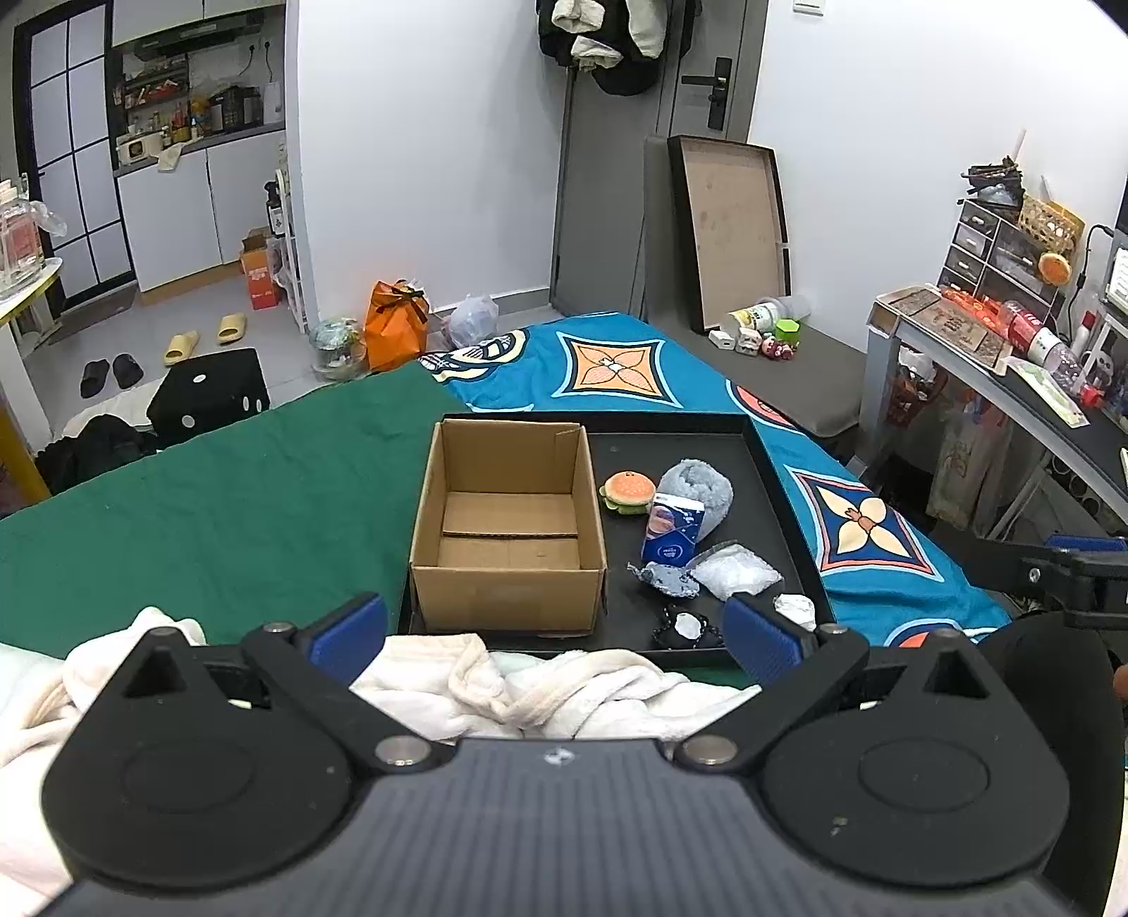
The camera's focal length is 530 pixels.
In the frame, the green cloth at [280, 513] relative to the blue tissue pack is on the left.
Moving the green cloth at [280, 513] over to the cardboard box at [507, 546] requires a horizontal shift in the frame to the right.
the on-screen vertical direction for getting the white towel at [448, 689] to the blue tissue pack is up
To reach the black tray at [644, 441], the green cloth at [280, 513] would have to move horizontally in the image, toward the right.
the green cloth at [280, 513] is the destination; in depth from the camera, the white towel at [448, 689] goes farther
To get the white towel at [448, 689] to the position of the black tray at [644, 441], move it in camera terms 19 cm right, 20 cm up and 32 cm forward.
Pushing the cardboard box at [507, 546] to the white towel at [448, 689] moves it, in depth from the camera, closer
